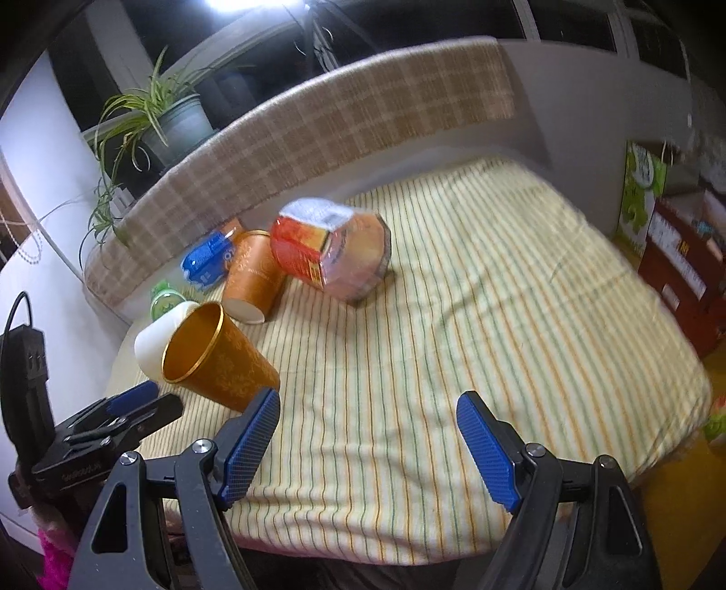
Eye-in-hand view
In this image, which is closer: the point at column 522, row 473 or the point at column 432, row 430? The point at column 522, row 473
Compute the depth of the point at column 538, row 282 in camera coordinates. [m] Around 0.193 m
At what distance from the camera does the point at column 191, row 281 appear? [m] Around 0.373 m
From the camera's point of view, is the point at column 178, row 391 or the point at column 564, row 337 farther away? The point at column 178, row 391
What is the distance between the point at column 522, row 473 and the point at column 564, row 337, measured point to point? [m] Around 0.137 m
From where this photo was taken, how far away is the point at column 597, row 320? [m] Around 0.152 m
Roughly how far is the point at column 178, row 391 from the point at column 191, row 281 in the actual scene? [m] Around 0.177 m
